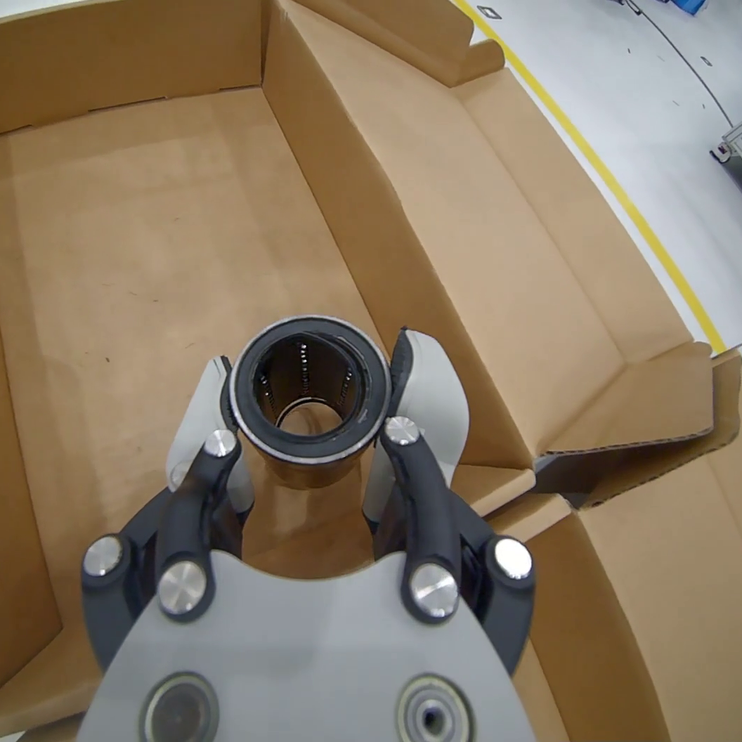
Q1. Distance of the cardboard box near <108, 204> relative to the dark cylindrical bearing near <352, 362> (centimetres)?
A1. Around 20.2 centimetres.

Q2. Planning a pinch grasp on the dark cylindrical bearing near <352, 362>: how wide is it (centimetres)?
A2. Around 4.8 centimetres across.

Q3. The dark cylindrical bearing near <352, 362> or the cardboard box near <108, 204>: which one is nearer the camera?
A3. The dark cylindrical bearing, I think.

